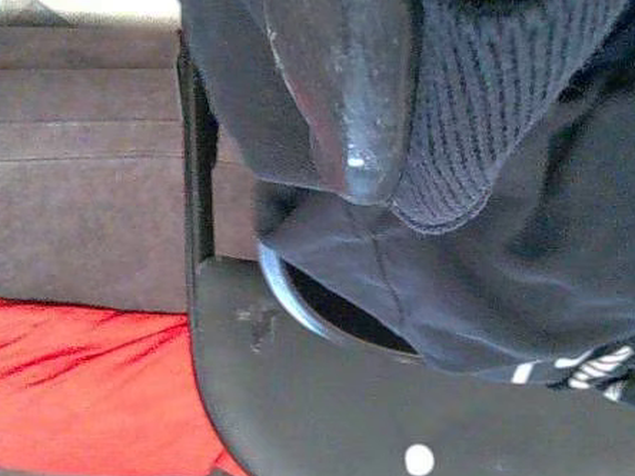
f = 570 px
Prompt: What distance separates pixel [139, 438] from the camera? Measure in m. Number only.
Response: 0.729

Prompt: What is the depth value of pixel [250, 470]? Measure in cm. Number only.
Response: 40.9

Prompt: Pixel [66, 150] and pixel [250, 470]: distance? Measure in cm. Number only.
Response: 39.0

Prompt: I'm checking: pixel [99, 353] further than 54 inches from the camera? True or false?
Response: False.

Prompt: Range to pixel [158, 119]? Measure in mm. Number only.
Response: 633

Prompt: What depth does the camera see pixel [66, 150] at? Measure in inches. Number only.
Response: 24.0

